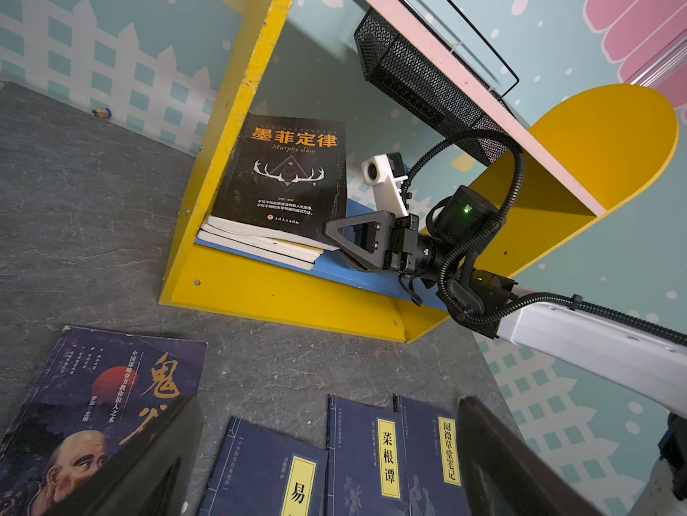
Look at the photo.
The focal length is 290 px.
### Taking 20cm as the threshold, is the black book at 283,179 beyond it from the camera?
yes

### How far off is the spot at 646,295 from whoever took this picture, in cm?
64.9cm

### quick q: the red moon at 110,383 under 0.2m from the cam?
no

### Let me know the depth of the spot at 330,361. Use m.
0.502m

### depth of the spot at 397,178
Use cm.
37.2cm

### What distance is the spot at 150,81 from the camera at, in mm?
509mm

